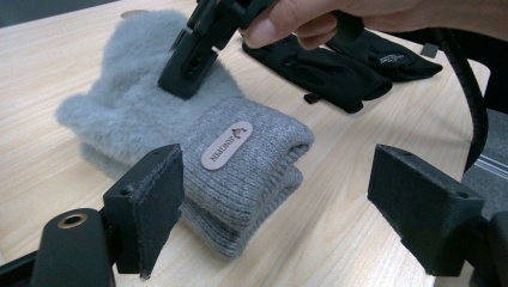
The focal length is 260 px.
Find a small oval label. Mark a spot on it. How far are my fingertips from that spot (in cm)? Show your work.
Where the fingertips would meet: pixel (277, 158), depth: about 11.2 cm
Small oval label: pixel (225, 144), depth: about 14.6 cm
Ahead = object depth - fingertip depth = 14.6 - 11.2 = 3.4 cm
Right of the fingertips: about -2.6 cm
Down from the fingertips: about -0.6 cm
Distance = sqrt(ahead^2 + right^2 + down^2) = sqrt(3.4^2 + (-2.6)^2 + (-0.6)^2) = 4.3 cm
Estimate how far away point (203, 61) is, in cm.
16.2
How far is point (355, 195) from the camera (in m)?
0.209
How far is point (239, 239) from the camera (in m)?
0.155
